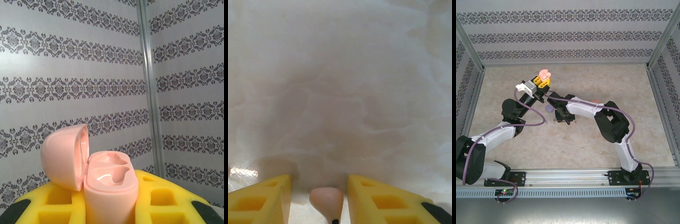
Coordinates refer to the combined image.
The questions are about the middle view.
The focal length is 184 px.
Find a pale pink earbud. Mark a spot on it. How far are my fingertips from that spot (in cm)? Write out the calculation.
Where the fingertips would meet: pixel (319, 183), depth ≈ 9.3 cm
Pale pink earbud: pixel (326, 199), depth ≈ 8.7 cm
Forward = object depth - fingertip depth = 8.7 - 9.3 = -0.6 cm
Right of the fingertips ≈ 0.3 cm
Down from the fingertips ≈ 0.5 cm
Total distance = √(forward² + right² + down²) = √((-0.6)² + 0.3² + 0.5²) = 0.8 cm
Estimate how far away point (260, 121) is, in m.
0.09
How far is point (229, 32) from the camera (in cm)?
7.8
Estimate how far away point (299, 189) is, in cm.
9.4
